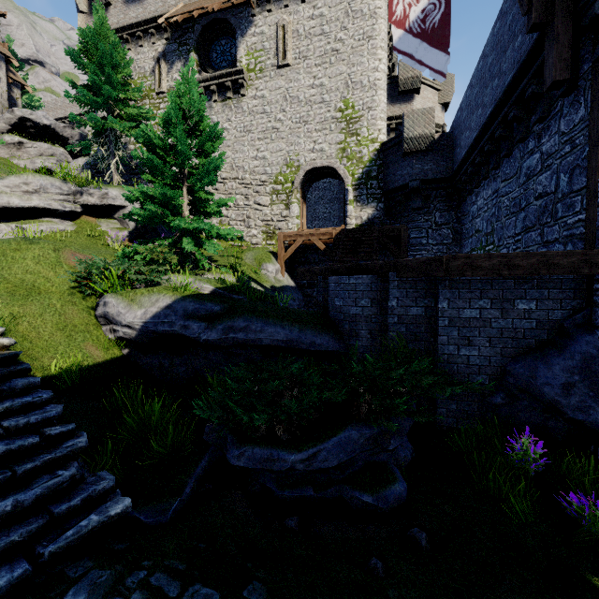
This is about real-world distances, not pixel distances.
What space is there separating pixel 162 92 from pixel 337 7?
11.6m

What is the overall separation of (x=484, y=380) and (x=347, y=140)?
14.8m

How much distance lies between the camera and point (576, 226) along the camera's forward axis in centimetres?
568

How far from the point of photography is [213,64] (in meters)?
19.3

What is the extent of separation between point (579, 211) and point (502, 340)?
9.03 feet

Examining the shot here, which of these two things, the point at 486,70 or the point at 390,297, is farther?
the point at 486,70

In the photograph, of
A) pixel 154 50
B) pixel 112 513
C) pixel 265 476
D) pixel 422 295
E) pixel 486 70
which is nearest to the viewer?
pixel 112 513

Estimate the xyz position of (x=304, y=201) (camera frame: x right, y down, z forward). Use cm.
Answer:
(32, -602, 1844)

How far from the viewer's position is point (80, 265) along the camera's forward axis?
788 centimetres

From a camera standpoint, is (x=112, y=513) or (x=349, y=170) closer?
(x=112, y=513)

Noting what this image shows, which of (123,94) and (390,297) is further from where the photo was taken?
(123,94)

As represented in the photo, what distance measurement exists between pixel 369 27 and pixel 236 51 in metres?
7.70

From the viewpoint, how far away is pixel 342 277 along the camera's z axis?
7.50 metres

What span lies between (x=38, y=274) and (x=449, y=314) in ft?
32.9

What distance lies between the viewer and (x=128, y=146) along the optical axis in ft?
67.1

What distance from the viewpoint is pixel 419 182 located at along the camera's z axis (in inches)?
563

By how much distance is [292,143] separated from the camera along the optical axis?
56.9 ft

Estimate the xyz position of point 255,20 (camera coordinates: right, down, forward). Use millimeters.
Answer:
(-2602, -16353, 17531)

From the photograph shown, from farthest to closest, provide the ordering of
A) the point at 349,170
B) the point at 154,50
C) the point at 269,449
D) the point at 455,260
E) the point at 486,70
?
the point at 154,50, the point at 349,170, the point at 486,70, the point at 455,260, the point at 269,449

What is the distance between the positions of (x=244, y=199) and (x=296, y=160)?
12.4 feet

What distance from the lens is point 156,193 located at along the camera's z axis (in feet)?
30.7

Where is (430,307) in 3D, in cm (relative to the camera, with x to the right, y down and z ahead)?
(280, 17, 638)

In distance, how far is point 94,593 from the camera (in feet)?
9.03
